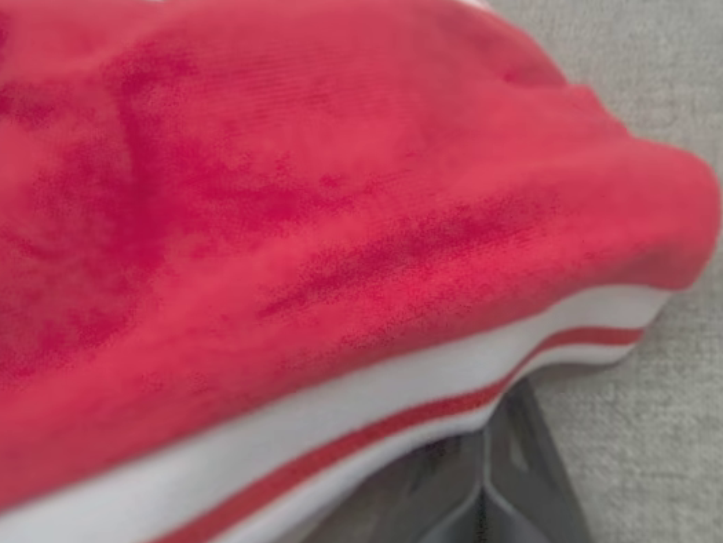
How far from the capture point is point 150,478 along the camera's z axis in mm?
68

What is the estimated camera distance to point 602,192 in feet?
0.243

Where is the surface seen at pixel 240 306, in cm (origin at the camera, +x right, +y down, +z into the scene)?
(-1.2, 0.4, 6.9)

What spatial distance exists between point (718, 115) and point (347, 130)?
0.082 m

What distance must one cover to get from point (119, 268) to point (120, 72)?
0.020 m

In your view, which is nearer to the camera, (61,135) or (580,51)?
(61,135)

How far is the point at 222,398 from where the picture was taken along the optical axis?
68 millimetres

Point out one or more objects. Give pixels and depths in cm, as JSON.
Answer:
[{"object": "striped hem", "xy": [254, 466], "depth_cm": 7.2}]

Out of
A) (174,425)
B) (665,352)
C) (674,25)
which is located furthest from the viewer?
(674,25)

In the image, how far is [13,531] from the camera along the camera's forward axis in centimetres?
6.9

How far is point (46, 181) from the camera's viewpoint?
0.072 metres

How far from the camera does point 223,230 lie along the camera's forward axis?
74mm

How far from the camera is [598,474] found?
3.39 inches

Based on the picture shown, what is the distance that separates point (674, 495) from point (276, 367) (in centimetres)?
5.3

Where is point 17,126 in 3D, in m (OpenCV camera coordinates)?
(-0.034, -0.014, 0.075)

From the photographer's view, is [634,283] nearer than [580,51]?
Yes

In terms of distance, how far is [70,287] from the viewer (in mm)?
73

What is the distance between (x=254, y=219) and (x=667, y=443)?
0.060 m
